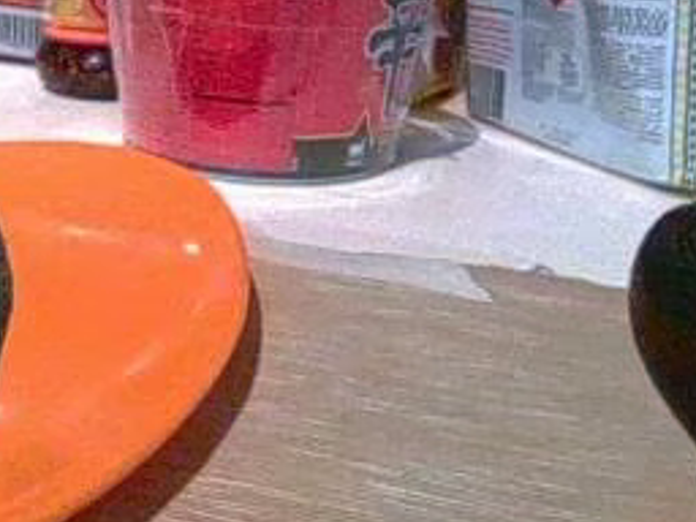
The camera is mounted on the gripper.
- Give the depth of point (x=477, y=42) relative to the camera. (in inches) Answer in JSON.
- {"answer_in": 18.4}
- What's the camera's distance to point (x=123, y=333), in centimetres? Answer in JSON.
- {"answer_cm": 21.5}
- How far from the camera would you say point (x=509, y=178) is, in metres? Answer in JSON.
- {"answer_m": 0.397}
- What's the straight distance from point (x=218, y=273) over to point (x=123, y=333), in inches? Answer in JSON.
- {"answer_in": 1.2}
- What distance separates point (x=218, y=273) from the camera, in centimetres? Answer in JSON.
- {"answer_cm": 23.8}
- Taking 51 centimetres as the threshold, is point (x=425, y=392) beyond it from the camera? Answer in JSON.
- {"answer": false}
